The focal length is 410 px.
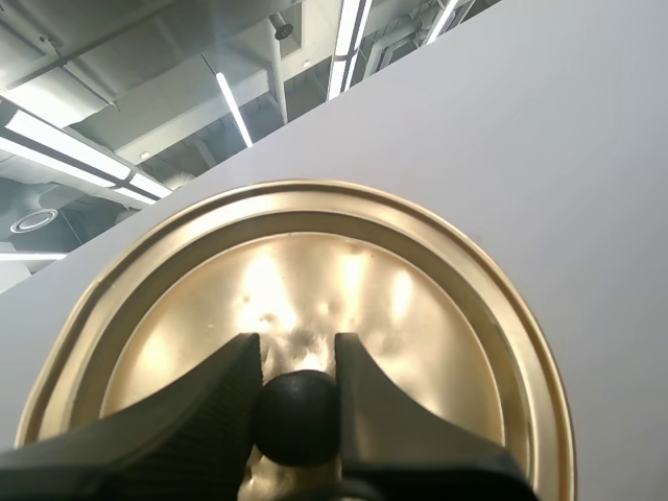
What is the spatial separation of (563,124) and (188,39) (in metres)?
1.586

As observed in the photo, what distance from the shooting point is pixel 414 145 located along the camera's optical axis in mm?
297

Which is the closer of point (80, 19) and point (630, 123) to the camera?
point (630, 123)

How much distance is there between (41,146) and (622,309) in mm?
1035

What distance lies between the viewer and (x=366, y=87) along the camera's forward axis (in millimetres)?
320

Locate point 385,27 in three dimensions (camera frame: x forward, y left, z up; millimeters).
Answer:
(2028, -223, 1117)

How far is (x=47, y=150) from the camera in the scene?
862 millimetres

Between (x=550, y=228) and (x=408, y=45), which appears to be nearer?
(x=550, y=228)

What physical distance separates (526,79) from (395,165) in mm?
135

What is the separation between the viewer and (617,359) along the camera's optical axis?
23.2 centimetres

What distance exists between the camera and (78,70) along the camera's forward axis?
4.545ft

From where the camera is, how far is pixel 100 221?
1.776m

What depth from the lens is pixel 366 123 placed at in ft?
1.001

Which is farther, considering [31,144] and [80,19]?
[80,19]

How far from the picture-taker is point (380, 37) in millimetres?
2062

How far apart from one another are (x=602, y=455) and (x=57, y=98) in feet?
5.892

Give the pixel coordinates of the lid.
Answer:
(314, 262)

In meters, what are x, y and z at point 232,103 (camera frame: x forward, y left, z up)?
(1.846, 0.498, 0.665)
